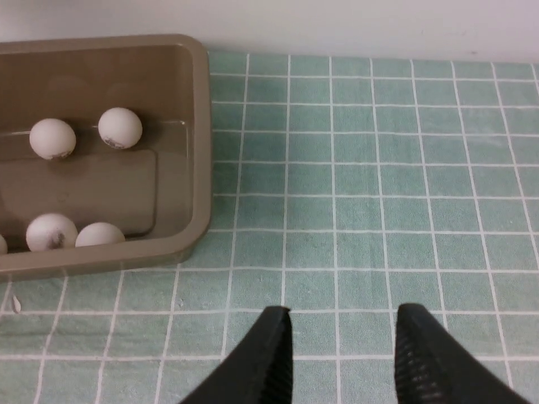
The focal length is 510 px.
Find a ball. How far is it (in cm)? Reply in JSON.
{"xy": [118, 124], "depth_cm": 50.5}
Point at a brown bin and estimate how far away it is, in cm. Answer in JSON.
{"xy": [138, 188], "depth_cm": 50.8}
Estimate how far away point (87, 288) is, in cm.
45.6
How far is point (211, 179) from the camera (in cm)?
41.2
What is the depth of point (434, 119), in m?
0.566
